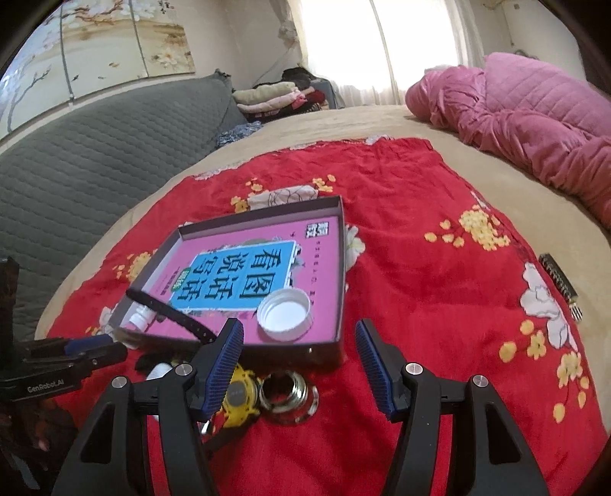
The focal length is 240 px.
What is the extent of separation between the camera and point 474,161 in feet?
1.401

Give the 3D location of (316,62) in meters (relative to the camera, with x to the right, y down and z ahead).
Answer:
(0.177, -2.280, 1.975)

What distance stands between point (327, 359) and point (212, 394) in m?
0.119

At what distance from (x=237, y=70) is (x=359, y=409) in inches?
116.40

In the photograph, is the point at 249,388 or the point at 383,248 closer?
the point at 249,388

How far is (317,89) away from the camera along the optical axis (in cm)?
207.1

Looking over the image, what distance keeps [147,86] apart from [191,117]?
37.6 cm

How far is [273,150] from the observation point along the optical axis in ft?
2.606

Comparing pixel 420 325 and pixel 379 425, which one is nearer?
pixel 379 425

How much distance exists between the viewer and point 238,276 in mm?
287

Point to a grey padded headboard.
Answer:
(76, 160)

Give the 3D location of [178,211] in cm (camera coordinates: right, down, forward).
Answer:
(-31.7, -13.0, 54.2)

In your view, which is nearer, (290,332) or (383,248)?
(290,332)

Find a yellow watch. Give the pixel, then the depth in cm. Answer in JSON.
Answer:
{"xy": [238, 396], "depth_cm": 16.6}

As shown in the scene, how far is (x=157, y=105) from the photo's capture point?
88.0 cm

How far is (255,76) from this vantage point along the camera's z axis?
2.087m

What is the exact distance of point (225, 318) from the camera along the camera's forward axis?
0.784 ft

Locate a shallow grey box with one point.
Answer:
(340, 274)

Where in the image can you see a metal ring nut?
(288, 393)

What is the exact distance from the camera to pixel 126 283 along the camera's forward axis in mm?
367

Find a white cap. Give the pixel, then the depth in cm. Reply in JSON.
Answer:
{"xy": [284, 313], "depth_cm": 21.6}

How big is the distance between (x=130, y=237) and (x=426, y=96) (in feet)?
3.718
